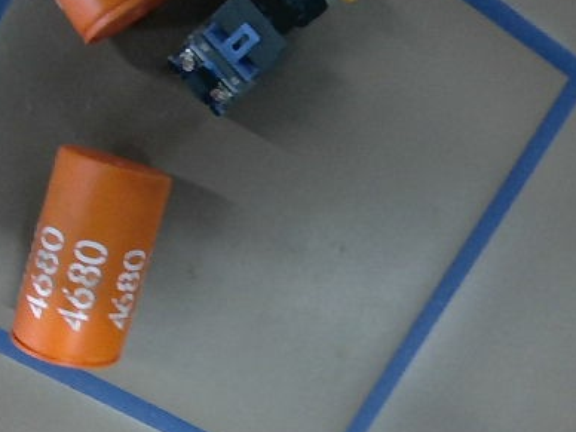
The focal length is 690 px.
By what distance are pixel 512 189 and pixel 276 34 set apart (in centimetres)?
14.2

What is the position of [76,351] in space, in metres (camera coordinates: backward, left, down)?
(-0.258, 0.081, 0.052)

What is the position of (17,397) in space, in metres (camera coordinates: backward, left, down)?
(-0.301, 0.121, 0.081)

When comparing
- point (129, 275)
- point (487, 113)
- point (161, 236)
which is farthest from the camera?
point (487, 113)

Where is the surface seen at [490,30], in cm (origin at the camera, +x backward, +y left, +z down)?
(-31.7, -9.2, -8.4)

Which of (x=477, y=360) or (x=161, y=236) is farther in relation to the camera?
(x=477, y=360)

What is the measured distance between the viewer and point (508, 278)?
0.339 meters

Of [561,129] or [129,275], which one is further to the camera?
[561,129]

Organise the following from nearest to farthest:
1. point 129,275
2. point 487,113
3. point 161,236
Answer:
point 129,275, point 161,236, point 487,113

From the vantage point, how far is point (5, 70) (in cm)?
28.0

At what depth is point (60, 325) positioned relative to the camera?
0.836 feet

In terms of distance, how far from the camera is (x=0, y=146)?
0.283m

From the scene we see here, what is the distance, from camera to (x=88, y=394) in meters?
0.306

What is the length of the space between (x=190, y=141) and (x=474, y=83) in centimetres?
13.2

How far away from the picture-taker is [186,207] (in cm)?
30.3

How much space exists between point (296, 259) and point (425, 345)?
0.079 metres

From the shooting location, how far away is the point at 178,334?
311 millimetres

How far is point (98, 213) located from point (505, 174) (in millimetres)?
190

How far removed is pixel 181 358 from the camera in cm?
31.3

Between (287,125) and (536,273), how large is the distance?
0.474ft

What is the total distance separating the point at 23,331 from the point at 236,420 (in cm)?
11.3

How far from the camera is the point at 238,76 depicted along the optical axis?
26.4cm
